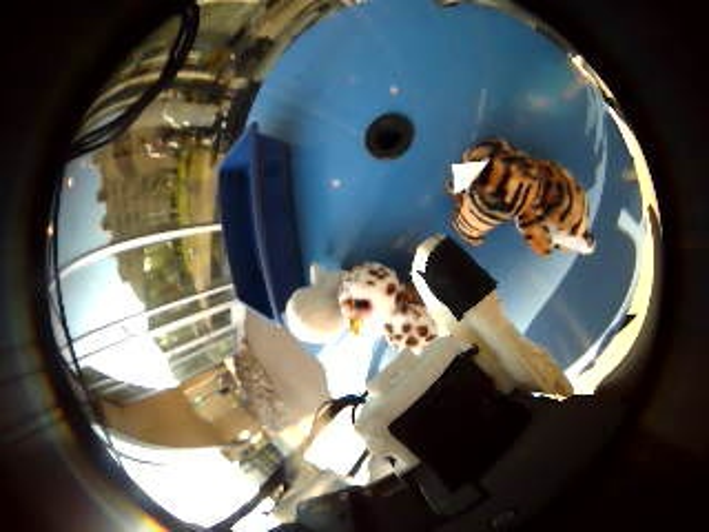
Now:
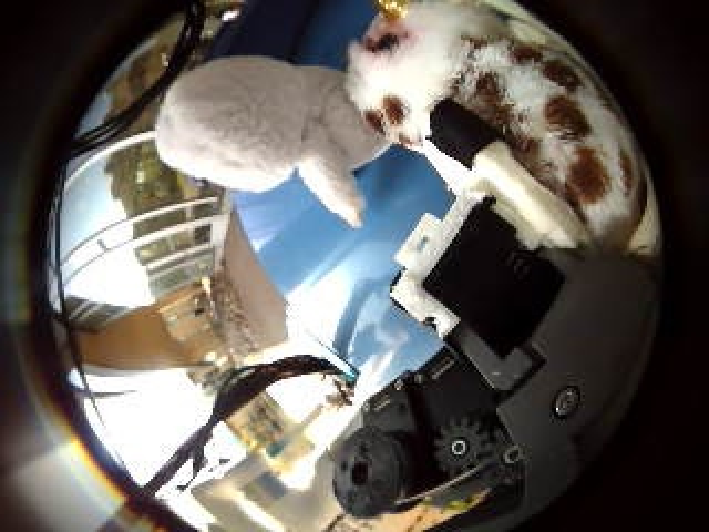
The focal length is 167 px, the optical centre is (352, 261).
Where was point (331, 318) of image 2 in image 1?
[358, 371]
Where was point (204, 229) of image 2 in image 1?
[223, 314]
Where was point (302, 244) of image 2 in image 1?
hidden
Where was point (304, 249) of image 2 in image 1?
hidden
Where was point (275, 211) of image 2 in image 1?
hidden
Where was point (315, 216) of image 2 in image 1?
hidden
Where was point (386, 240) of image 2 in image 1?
hidden
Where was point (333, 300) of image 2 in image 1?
[356, 361]
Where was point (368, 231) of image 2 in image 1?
hidden
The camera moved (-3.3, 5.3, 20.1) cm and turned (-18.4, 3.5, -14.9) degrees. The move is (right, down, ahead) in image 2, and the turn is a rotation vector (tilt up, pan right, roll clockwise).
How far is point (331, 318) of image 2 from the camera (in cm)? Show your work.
Match in image 1: (358, 371)
Lens distortion: too large to triangulate
Depth ≈ 21.4 cm
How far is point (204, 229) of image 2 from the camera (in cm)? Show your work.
Match in image 1: (223, 314)
Lens distortion: too large to triangulate
Depth ≈ 209.2 cm
